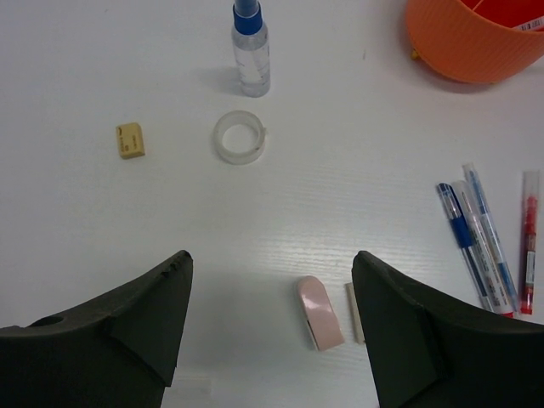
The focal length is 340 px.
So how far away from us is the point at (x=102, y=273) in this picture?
315 millimetres
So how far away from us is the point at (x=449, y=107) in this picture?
351 millimetres
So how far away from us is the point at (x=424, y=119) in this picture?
348 millimetres
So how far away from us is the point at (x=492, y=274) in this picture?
309 millimetres
